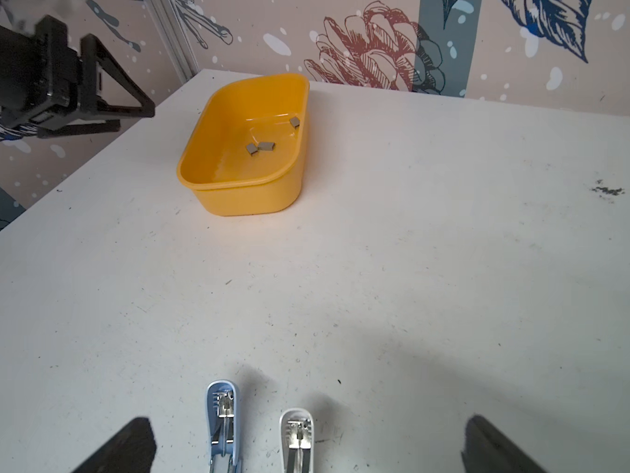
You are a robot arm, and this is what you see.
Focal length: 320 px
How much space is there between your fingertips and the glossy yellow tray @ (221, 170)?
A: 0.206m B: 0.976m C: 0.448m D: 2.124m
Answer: C: 0.448m
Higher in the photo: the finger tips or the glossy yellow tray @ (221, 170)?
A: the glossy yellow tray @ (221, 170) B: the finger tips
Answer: A: the glossy yellow tray @ (221, 170)
